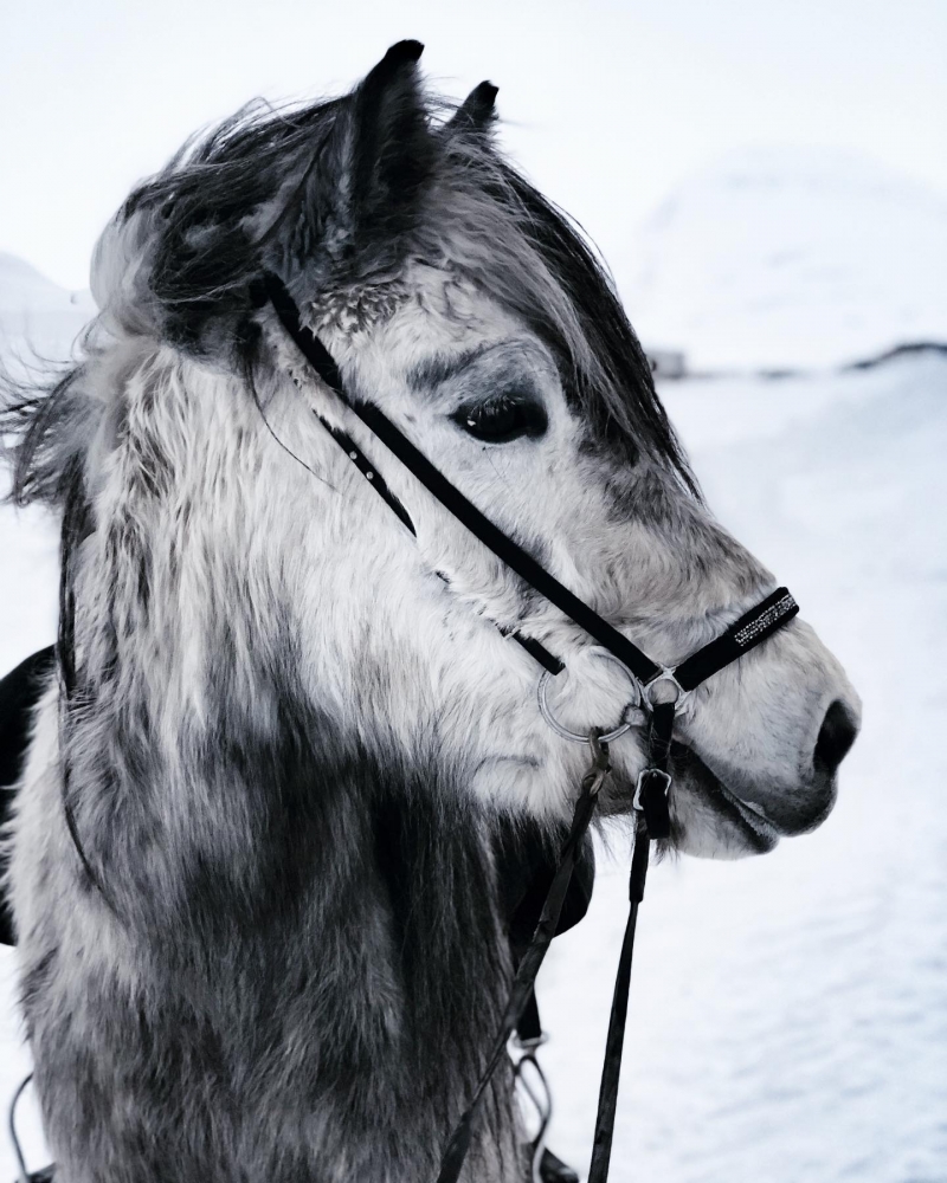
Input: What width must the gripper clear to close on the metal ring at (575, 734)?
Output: Approx. 7.2 centimeters
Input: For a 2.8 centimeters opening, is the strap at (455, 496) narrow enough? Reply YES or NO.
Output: YES
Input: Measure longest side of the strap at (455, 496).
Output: Approx. 37.5 centimeters
